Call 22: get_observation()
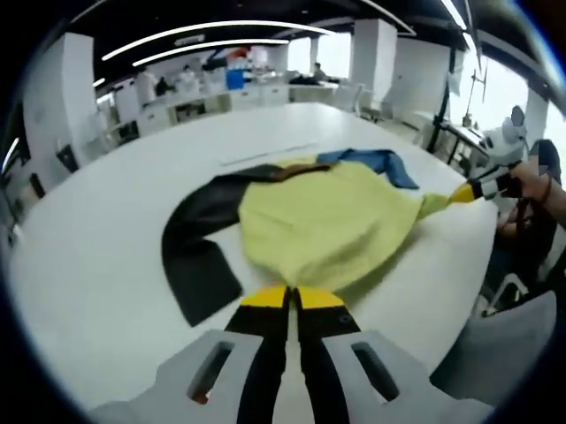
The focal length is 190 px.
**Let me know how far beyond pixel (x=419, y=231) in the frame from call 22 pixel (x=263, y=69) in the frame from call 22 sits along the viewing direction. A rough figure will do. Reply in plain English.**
It's 421 centimeters farther away.

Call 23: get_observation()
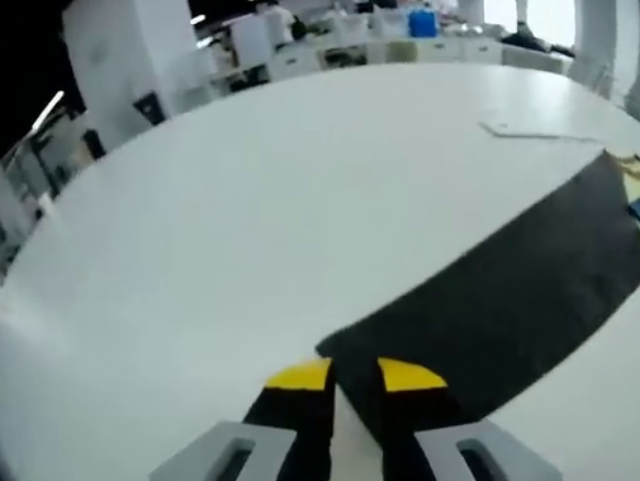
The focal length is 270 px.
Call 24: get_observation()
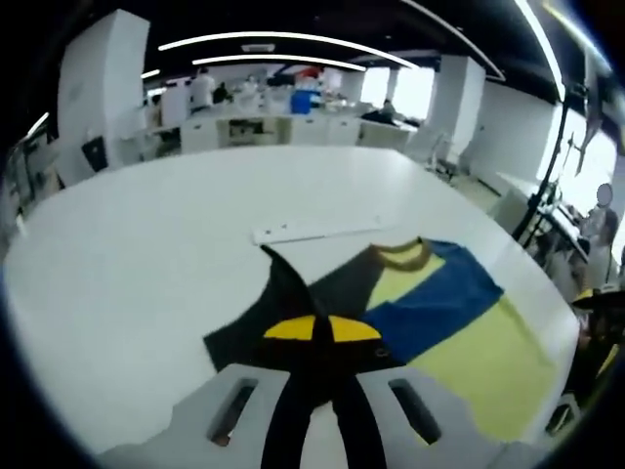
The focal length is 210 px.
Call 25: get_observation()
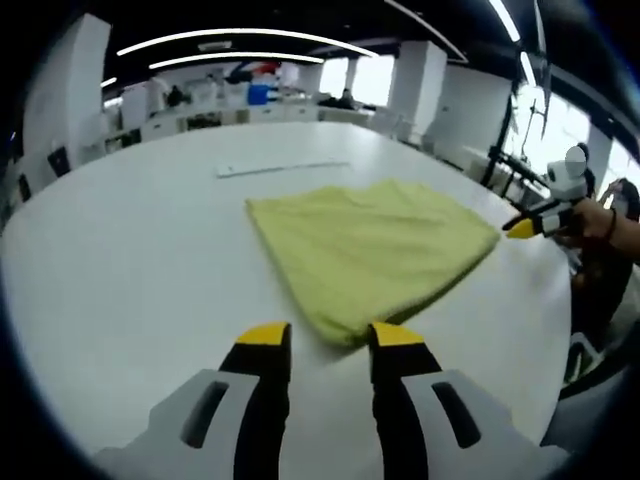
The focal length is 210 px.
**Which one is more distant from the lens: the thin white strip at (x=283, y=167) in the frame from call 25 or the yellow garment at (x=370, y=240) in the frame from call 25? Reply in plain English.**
The more distant is the thin white strip.

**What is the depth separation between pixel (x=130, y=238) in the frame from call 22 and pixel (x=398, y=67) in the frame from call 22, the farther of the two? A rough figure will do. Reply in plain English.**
Approximately 287 centimeters.

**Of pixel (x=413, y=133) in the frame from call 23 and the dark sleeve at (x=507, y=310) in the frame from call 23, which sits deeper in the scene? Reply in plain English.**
It's pixel (x=413, y=133) in the frame from call 23.

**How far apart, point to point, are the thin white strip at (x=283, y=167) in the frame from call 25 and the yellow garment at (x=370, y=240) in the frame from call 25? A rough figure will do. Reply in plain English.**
approx 25 centimeters

